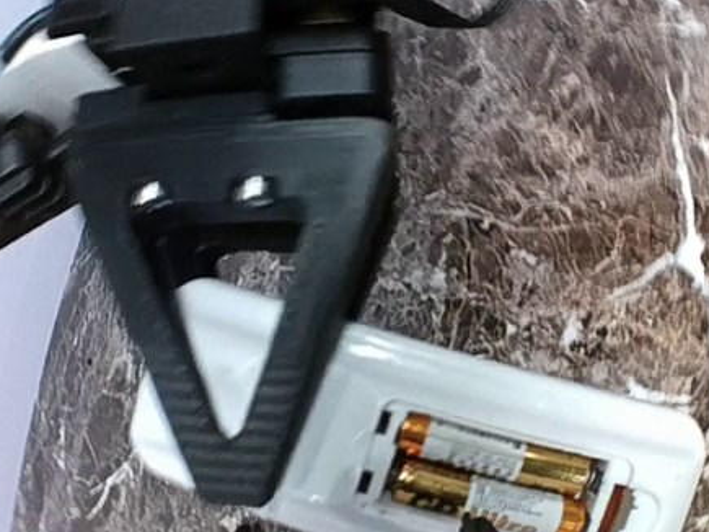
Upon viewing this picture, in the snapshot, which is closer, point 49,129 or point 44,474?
point 49,129

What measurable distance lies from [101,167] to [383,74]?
0.056 m

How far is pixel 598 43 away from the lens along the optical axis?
285mm

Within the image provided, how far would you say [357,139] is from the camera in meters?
0.094

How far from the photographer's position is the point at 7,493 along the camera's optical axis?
1.708 ft

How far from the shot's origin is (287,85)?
91mm

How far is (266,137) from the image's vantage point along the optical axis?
3.75 inches

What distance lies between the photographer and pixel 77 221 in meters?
0.621

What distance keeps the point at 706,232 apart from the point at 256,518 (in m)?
0.290

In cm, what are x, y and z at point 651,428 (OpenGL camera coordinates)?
(6.3, -3.5, -10.5)

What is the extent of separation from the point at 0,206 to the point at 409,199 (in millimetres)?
240

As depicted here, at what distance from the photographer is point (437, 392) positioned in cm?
11.1

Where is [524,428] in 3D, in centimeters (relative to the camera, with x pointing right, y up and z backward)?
(3.5, -3.3, -10.8)

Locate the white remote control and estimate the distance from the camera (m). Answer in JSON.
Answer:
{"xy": [494, 395], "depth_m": 0.110}

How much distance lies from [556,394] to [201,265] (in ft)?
0.279

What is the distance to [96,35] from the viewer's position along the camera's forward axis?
0.090m

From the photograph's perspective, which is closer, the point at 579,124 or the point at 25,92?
the point at 25,92

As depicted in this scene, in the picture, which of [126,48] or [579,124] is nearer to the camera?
[126,48]
